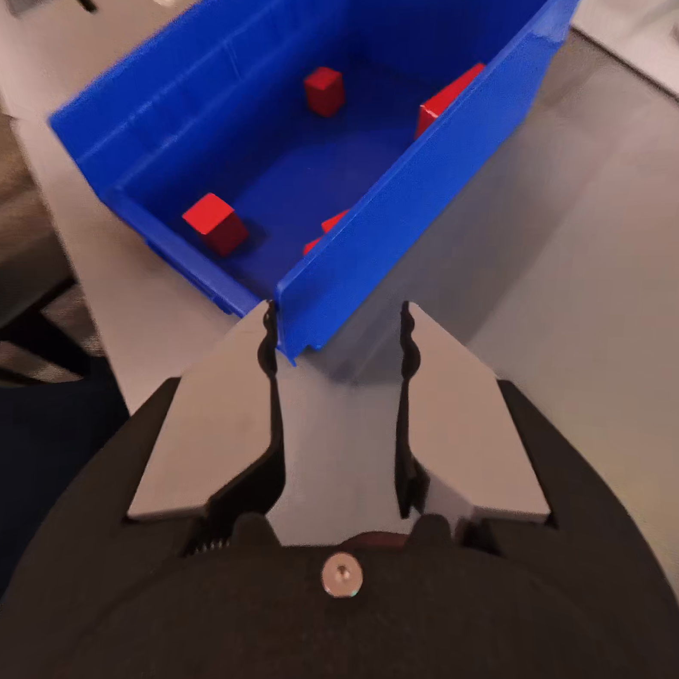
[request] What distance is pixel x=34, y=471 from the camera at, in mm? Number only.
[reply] 250
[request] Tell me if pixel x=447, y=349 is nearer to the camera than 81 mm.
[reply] no
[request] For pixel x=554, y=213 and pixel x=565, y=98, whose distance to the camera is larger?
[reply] pixel x=565, y=98
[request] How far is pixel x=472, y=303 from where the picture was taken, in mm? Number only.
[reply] 232
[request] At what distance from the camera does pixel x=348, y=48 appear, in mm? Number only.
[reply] 337
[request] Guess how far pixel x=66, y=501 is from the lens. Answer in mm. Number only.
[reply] 63
